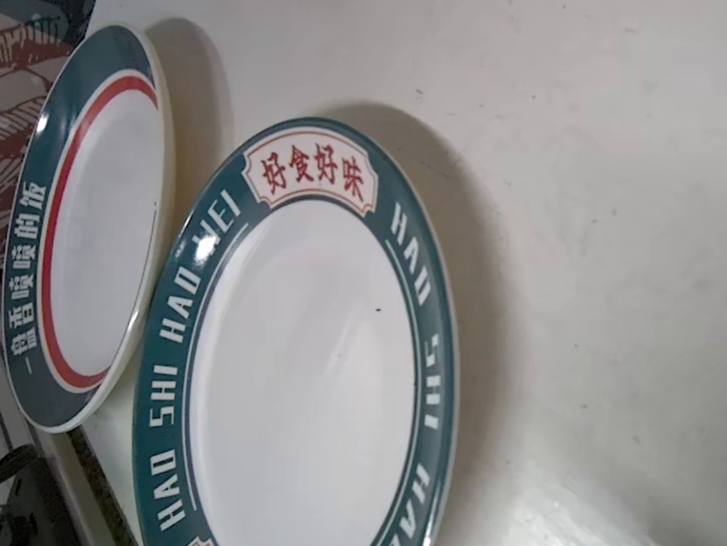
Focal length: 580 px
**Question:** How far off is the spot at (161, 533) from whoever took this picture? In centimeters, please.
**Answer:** Close to 25.3 cm.

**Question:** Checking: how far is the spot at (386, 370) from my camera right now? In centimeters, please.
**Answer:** Around 18.8 cm.

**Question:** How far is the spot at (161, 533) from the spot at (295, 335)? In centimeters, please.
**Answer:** Estimated: 9.9 cm.

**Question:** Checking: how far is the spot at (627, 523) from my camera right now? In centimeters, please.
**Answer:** The camera is 12.2 cm from the spot at (627, 523).

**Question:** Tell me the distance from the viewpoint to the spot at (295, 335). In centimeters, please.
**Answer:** The depth is 22.5 cm.

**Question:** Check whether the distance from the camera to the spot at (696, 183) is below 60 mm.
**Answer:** nope

